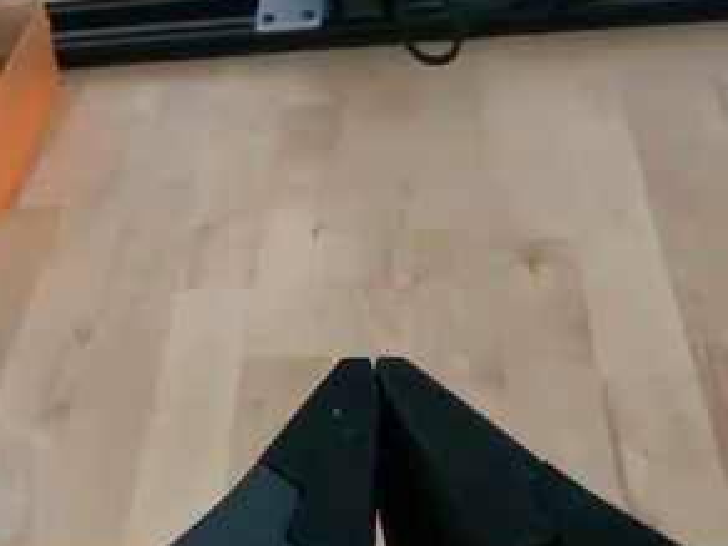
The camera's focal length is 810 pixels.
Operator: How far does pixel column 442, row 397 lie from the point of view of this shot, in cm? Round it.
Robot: 9 centimetres
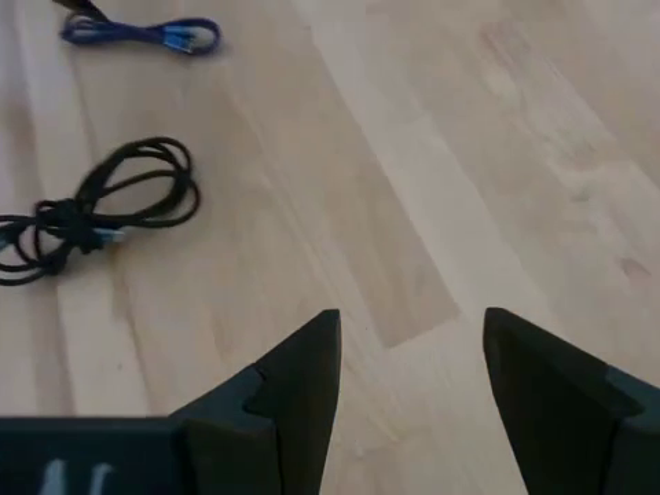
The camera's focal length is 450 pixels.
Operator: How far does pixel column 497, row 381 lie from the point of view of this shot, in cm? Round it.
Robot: 9 centimetres
